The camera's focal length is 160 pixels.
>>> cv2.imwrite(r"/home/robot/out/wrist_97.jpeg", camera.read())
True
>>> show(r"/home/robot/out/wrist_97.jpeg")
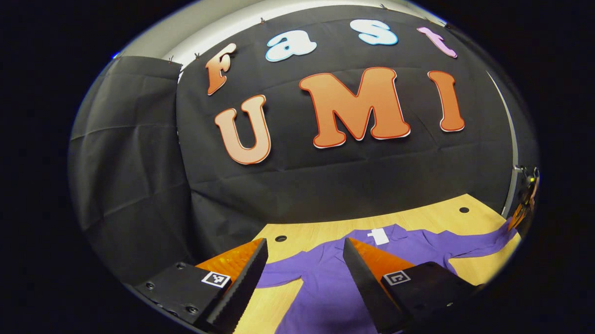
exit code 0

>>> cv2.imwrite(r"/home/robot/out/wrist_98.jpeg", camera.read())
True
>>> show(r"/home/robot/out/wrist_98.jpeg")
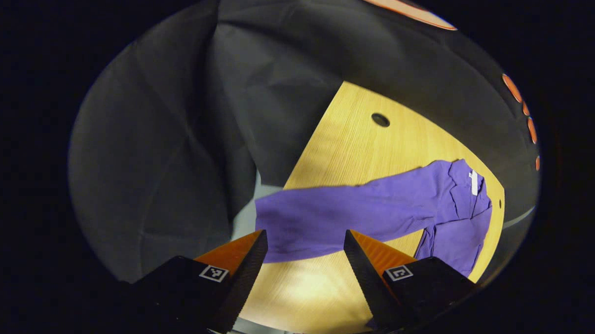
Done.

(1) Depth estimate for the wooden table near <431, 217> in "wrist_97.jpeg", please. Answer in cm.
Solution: Roughly 44.9cm
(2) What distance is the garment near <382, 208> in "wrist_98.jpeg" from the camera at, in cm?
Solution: Roughly 24.2cm
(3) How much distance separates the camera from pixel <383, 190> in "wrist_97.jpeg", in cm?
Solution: Roughly 61.2cm
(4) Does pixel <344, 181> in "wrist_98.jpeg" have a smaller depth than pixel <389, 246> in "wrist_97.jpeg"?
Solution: Yes
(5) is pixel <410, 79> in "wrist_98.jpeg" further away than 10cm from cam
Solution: Yes
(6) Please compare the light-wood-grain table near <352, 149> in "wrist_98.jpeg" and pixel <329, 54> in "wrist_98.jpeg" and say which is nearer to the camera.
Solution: The light-wood-grain table near <352, 149> in "wrist_98.jpeg"
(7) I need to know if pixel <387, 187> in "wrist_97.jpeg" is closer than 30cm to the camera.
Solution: No
